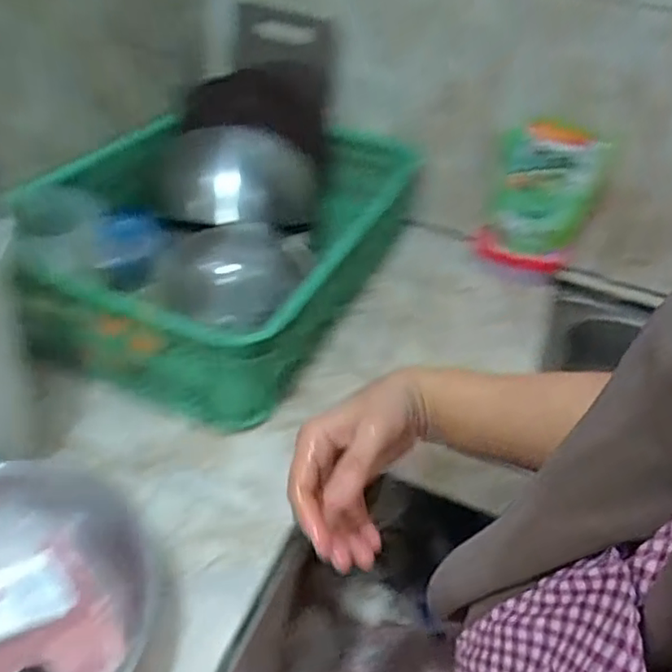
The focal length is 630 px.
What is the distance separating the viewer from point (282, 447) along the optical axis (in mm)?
694

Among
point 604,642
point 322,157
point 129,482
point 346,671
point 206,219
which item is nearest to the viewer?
point 604,642

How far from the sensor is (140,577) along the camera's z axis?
1.831ft

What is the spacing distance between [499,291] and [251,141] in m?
0.435

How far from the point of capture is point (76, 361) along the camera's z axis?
74.7cm

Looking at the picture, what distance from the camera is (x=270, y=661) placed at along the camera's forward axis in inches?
37.18

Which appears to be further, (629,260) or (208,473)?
(629,260)

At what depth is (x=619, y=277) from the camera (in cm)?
101.5

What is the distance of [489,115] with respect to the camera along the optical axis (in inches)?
40.67

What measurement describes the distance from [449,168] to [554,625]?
3.095 ft

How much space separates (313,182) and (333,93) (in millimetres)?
227

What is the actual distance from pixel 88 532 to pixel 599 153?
824 millimetres

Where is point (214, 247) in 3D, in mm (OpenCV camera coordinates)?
(-161, -117, 842)

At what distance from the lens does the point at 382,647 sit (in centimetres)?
134.4

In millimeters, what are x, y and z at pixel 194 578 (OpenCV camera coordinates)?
(-128, 218, 573)

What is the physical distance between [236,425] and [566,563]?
503 mm

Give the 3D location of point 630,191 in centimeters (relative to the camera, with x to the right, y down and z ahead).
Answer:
(44.0, -21.5, 94.7)

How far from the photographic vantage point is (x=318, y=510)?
1.336 feet

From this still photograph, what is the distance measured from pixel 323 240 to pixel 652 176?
0.494 m

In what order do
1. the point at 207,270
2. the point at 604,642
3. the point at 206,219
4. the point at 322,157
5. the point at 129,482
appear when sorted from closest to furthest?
the point at 604,642 < the point at 129,482 < the point at 207,270 < the point at 206,219 < the point at 322,157

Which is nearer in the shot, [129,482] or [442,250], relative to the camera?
[129,482]

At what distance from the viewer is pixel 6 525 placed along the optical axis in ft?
1.822

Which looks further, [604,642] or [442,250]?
[442,250]
